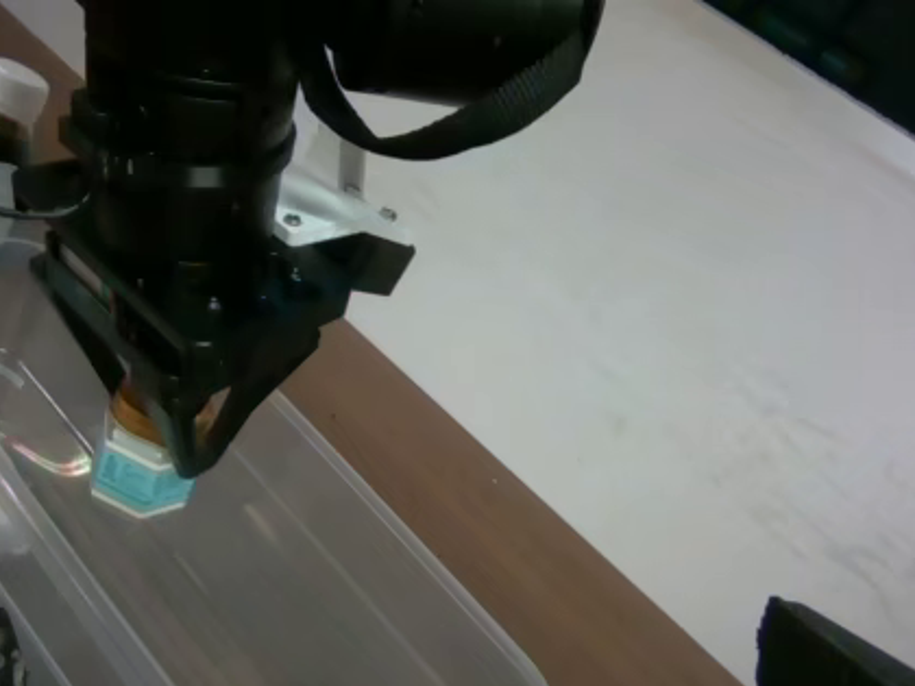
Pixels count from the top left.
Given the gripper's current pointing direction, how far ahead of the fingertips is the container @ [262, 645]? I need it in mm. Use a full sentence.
The container @ [262, 645] lies ahead of the gripper tips, along the gripper axis, by 167 millimetres.
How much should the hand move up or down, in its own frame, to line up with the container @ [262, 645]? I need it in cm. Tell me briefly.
Go 16.4 centimetres down.
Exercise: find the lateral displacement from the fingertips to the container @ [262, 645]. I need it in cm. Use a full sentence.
The arm's lateral step to align the jaws with the container @ [262, 645] is 4.6 centimetres to the left.
